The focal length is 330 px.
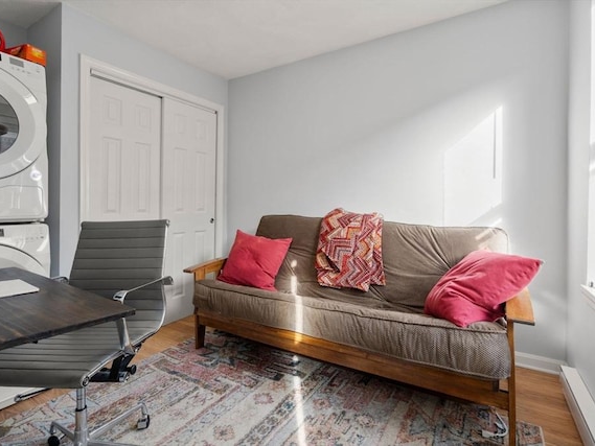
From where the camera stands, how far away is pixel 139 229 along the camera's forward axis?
5.57ft

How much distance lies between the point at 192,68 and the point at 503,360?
10.8ft

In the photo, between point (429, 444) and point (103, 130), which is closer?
point (429, 444)

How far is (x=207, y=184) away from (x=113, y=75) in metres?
1.23

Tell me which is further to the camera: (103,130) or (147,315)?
(103,130)

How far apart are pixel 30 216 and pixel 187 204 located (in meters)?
1.36

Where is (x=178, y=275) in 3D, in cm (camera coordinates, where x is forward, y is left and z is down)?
(312, 115, 50)

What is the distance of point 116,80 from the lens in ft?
8.33

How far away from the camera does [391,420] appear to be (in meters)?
1.66

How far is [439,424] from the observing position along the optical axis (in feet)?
5.35

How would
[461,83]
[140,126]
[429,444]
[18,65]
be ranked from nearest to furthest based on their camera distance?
1. [429,444]
2. [18,65]
3. [461,83]
4. [140,126]

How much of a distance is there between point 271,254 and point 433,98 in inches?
66.2

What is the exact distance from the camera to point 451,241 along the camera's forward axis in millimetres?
2152

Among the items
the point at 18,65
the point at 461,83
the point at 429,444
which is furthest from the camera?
the point at 461,83

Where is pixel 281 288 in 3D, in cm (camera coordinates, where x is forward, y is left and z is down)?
(253, 12, 51)

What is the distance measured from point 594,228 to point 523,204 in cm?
53

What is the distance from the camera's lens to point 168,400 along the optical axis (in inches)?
71.2

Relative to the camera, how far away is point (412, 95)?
2.50 meters

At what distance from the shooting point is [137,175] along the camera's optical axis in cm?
275

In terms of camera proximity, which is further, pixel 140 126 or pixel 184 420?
pixel 140 126

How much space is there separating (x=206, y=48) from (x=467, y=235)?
2.56 m

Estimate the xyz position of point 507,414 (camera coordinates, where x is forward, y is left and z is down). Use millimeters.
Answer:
(1594, -1024, 933)

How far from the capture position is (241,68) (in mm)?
3195
